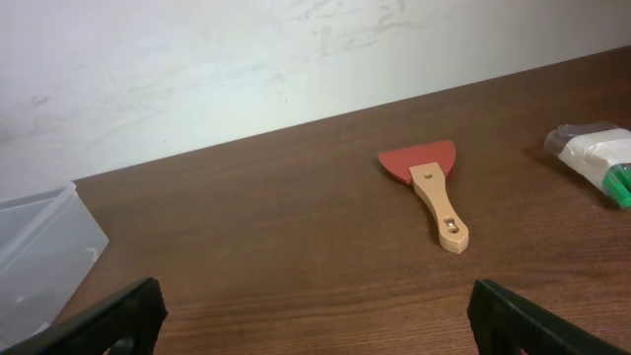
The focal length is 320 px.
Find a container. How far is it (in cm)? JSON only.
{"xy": [53, 240], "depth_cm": 36.3}
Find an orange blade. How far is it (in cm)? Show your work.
Pixel: (437, 152)
Edges: (388, 169), (454, 156)
Size in the image = sqrt((454 - 388)^2 + (169 - 156)^2) = 67 px
Actual size: about 8.7 cm
Depth = focal length * actual size / size in the image = 320 * 8.7 / 67 = 41.6 cm
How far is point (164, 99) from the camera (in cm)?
61.2
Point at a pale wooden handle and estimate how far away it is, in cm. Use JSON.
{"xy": [428, 177], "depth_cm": 37.3}
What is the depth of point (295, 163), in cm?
51.3
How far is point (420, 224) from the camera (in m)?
0.333
